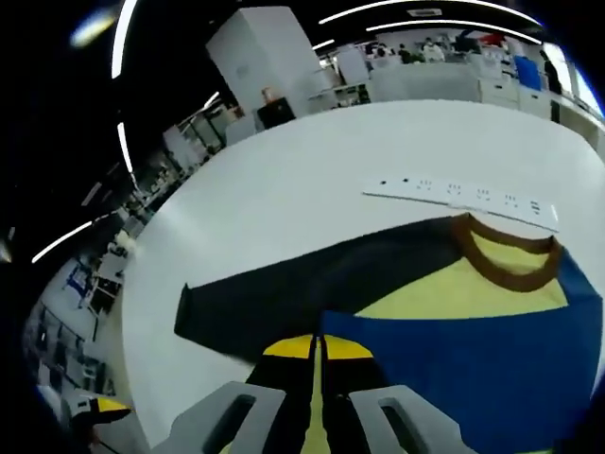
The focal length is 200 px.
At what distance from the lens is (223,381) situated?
0.17m

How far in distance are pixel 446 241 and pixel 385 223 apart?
7.8cm

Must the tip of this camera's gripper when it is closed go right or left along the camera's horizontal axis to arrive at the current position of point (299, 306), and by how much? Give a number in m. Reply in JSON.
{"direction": "left", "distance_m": 0.025}

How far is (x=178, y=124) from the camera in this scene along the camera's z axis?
148.99 inches

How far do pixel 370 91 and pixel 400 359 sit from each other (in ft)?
7.49

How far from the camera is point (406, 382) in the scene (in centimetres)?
10.9

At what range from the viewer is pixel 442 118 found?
0.37 meters

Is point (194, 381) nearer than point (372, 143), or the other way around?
point (194, 381)

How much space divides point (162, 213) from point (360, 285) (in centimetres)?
130.2

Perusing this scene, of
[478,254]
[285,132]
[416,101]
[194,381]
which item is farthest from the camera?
[285,132]

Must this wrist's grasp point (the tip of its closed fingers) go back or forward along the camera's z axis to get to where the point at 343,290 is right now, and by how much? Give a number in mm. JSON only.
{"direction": "forward", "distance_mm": 58}

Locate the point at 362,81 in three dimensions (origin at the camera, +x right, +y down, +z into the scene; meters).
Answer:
(0.512, -1.681, 1.548)

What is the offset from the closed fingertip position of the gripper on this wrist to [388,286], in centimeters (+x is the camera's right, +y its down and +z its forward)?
(5.7, -1.6, 4.4)

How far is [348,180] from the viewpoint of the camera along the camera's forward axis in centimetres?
32.1

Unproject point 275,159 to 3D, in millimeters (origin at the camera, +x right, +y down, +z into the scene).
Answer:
(-115, -254, 564)

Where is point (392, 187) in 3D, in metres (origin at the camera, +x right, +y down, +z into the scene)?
(0.113, -0.079, 0.263)

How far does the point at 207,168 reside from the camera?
117.0 centimetres

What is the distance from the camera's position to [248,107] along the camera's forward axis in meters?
2.35

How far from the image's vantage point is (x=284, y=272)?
9.35 inches

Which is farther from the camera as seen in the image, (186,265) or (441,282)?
(186,265)

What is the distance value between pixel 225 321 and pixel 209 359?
0.187 ft

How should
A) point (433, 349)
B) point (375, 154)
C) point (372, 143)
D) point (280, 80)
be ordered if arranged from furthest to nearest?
point (280, 80)
point (372, 143)
point (375, 154)
point (433, 349)

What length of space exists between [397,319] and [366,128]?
1.643ft

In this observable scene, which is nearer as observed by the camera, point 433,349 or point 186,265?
point 433,349

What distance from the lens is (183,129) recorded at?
396.9 centimetres

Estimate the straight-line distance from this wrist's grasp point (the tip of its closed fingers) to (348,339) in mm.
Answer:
39
